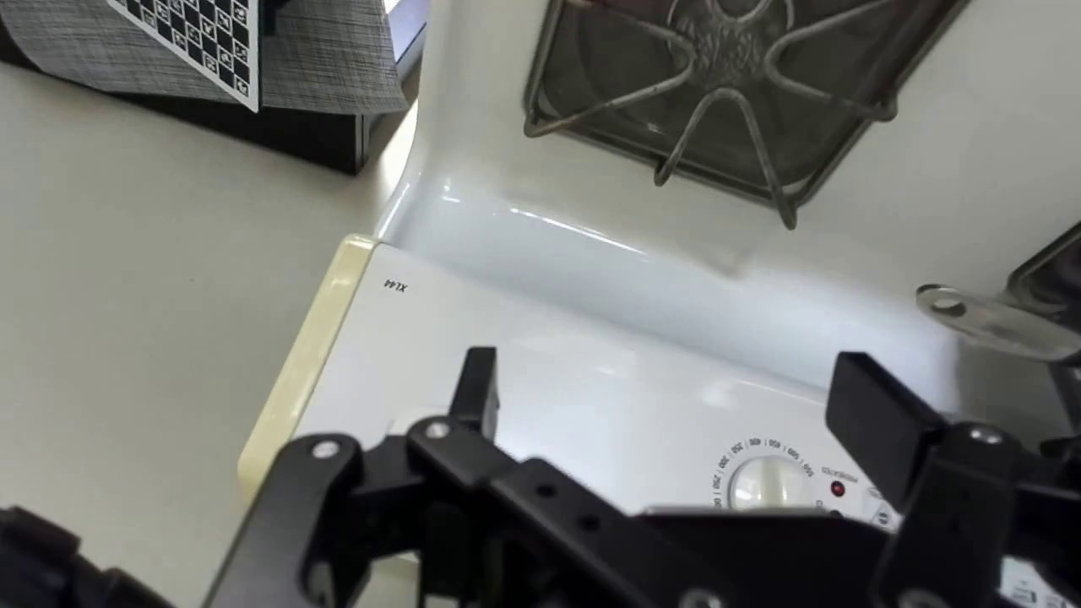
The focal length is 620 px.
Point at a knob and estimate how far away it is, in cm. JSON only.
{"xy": [767, 484], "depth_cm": 36.2}
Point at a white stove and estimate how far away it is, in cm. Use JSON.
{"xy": [670, 313], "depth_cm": 49.5}
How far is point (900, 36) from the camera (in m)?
0.34
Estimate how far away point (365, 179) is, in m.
0.73
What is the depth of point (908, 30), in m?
0.34
